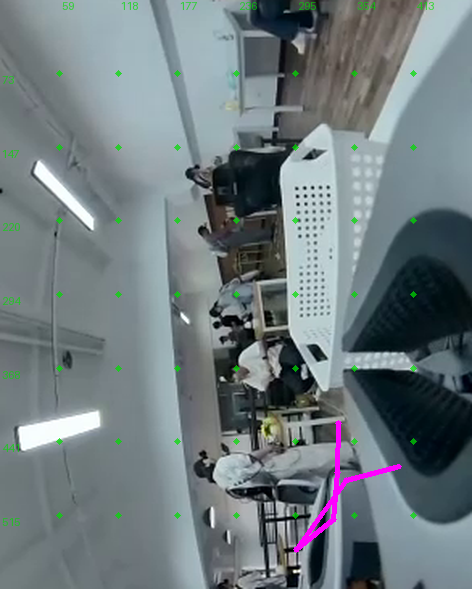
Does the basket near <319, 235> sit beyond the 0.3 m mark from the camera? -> yes
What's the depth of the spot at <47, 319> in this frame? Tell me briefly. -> About 2.63 m.
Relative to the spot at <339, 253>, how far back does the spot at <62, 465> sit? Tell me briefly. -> About 1.96 m further away.
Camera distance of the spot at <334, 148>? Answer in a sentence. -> That's 0.26 m.
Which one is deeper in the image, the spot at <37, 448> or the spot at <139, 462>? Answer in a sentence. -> That would be the spot at <139, 462>.
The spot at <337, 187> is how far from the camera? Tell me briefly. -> About 0.27 m from the camera.
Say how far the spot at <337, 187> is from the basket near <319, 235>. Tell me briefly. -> Best guess: 0.25 m.
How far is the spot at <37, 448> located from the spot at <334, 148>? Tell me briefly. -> Looks like 3.63 m.
